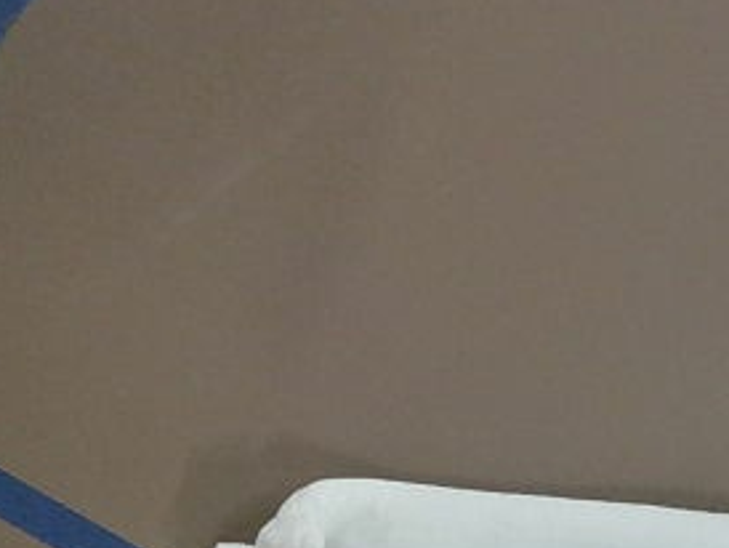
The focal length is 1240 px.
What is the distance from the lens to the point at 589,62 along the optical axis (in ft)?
1.095

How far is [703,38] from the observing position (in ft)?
1.120

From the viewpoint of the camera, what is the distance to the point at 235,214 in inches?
12.10

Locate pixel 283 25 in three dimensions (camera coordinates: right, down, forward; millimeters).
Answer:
(-21, -63, 320)

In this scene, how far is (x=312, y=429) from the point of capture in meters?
0.300

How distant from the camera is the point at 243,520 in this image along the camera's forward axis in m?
0.292

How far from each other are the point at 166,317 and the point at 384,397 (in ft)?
0.187

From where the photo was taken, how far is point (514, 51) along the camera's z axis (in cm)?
33.1

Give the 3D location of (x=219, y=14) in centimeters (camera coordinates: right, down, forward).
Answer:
(-3.7, -6.5, 31.7)

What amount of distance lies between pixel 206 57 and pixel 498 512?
0.134 m

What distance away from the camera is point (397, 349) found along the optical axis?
30.8 centimetres

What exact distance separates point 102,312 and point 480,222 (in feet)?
0.321

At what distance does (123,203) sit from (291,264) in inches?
1.71

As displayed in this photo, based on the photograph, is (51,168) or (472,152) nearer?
(51,168)

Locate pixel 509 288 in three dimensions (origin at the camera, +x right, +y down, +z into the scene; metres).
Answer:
(0.037, 0.004, 0.316)

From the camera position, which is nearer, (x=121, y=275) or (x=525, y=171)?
(x=121, y=275)

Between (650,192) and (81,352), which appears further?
(650,192)

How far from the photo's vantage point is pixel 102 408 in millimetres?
292

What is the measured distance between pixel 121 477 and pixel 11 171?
79 mm

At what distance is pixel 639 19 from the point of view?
1.113 ft

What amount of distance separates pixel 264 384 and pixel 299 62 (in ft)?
0.271
